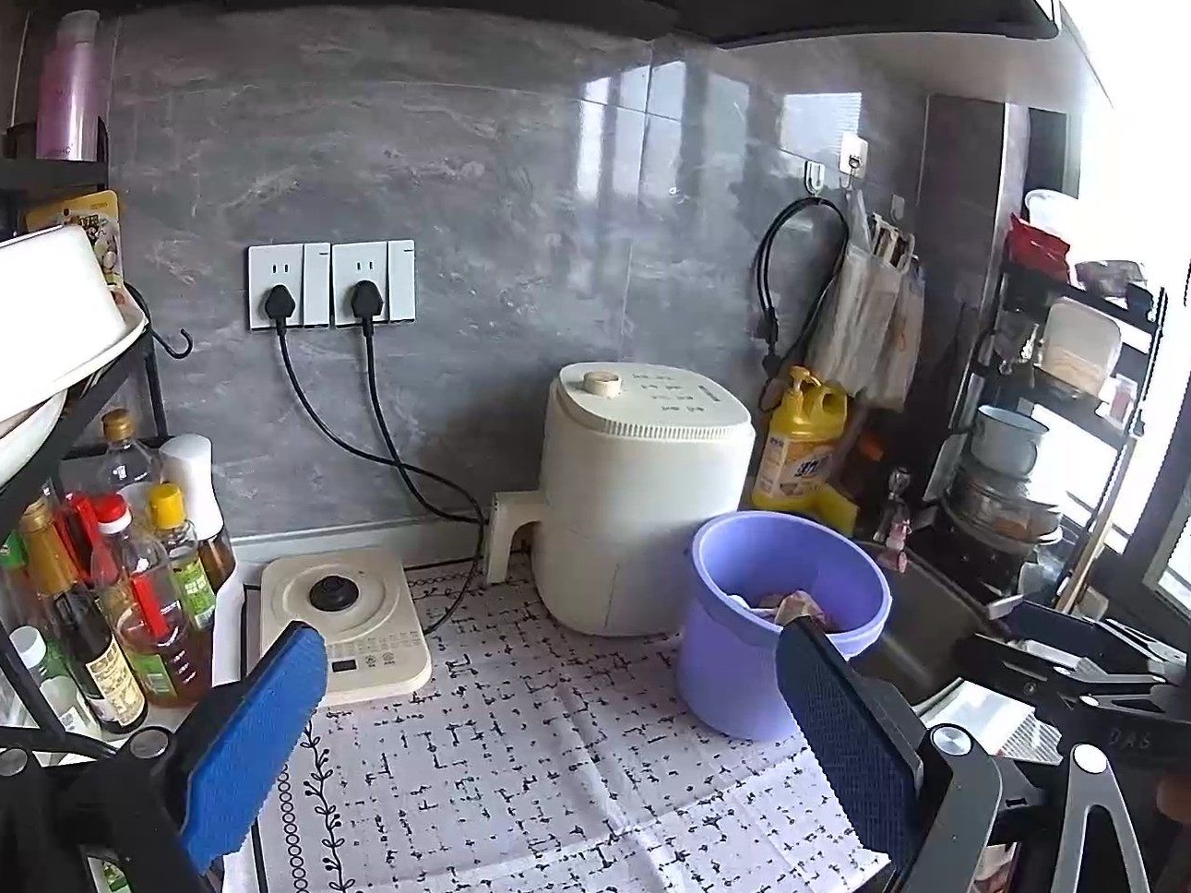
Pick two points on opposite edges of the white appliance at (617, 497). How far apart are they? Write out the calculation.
Physical span ≈ 31.1 cm
Opposite edges: (558, 620), (680, 369)
Span in pixels = √((680 − 558)² + (620 − 369)²) = 279 px
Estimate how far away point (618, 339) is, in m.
0.695
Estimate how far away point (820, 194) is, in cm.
70.4
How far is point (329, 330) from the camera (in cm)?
55.4
